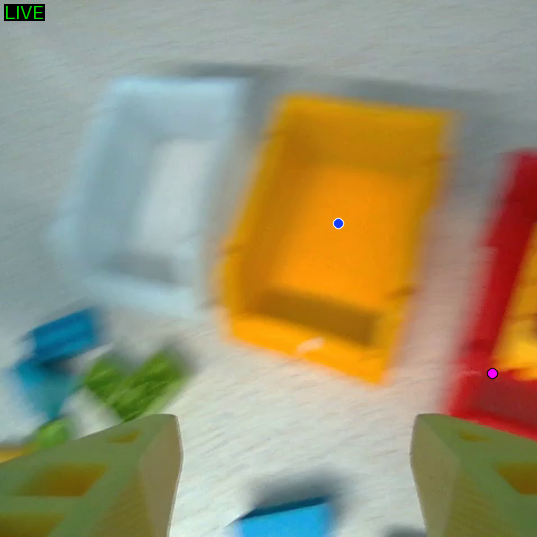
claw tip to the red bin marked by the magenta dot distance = 25.2 cm
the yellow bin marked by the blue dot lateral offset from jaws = 3.7 cm right
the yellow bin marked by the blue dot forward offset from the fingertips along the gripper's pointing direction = 27.0 cm
